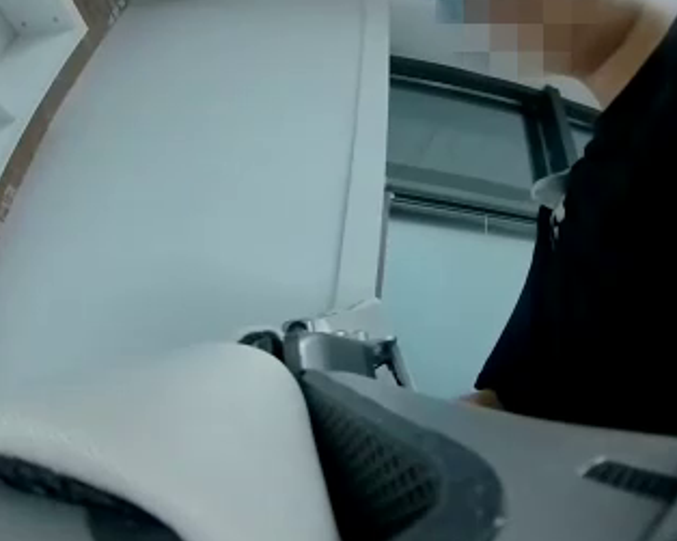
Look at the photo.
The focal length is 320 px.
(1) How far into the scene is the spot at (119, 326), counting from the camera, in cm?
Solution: About 71.6 centimeters from the camera.
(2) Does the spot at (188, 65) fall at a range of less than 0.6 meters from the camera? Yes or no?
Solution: no
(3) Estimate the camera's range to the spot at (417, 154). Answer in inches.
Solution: Roughly 57.4 inches.
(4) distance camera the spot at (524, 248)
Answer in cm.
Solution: I'd say 132.6 centimeters.
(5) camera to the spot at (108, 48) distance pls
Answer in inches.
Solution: It's roughly 35.2 inches from the lens.
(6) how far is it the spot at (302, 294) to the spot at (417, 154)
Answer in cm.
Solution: That's roughly 99.9 centimeters.
